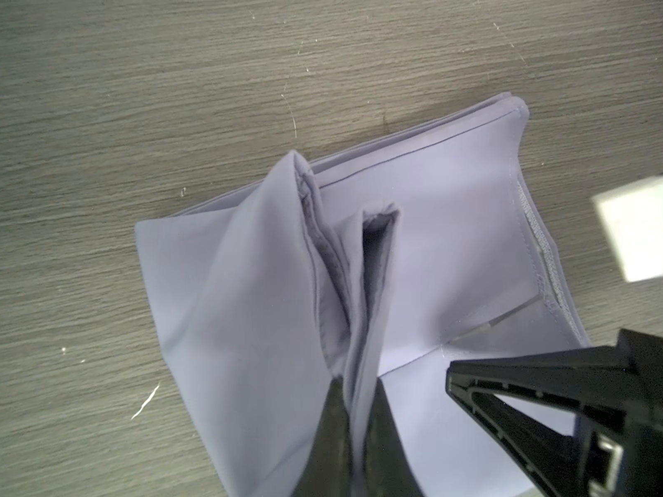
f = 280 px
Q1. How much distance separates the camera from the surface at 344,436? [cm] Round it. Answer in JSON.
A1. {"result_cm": 7}

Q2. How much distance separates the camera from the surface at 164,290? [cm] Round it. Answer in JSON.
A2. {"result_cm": 18}

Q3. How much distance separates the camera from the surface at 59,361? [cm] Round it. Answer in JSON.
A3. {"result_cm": 18}

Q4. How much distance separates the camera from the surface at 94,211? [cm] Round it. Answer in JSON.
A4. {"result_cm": 18}

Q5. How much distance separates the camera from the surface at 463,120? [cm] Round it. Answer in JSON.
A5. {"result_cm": 19}

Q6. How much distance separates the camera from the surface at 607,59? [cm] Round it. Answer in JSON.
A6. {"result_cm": 20}

